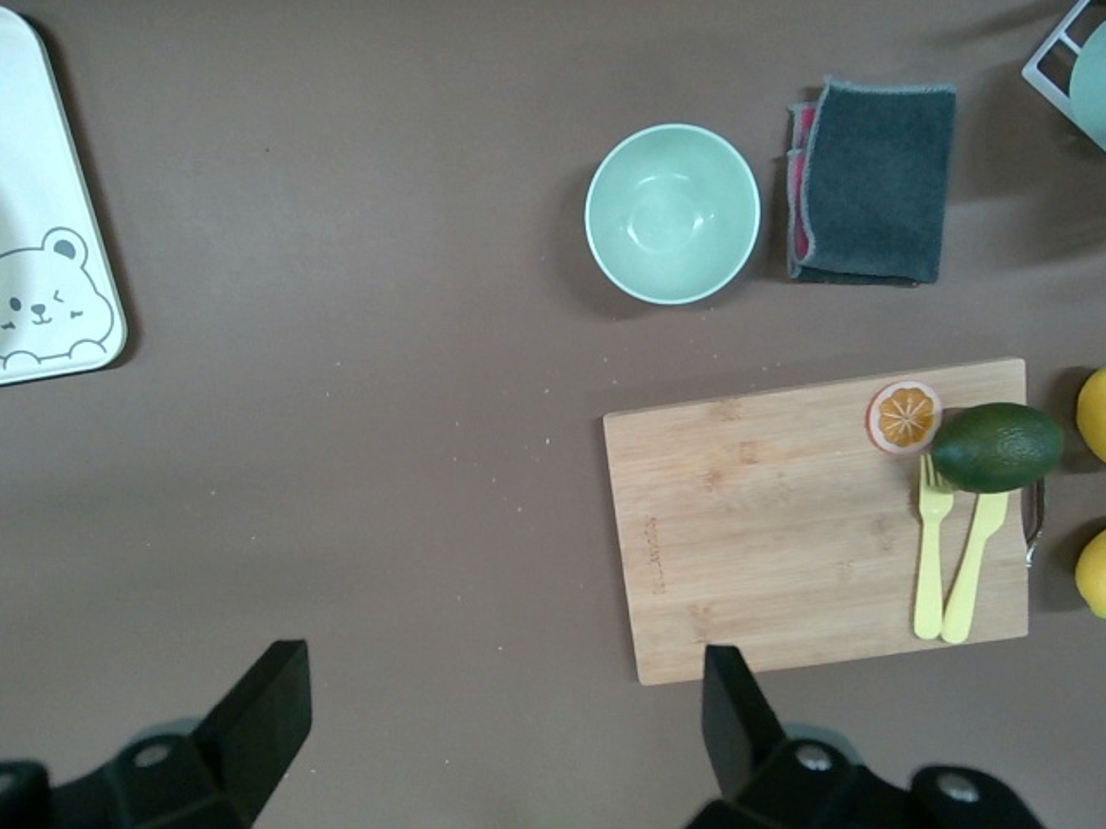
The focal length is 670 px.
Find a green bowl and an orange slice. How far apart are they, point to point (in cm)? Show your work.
Green bowl: at (674, 202), depth: about 49.3 cm
Orange slice: at (904, 413), depth: about 51.6 cm
Offset in the image plane: about 24.0 cm
Depth offset = 51.6 - 49.3 = 2.3 cm
Distance = sqrt(offset in the image plane^2 + depth offset^2) = sqrt(24.0^2 + 2.3^2) = 24.1 cm
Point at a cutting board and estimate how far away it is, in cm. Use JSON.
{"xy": [766, 518], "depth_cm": 54.0}
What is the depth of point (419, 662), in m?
0.589
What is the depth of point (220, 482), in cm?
56.0
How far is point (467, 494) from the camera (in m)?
0.558
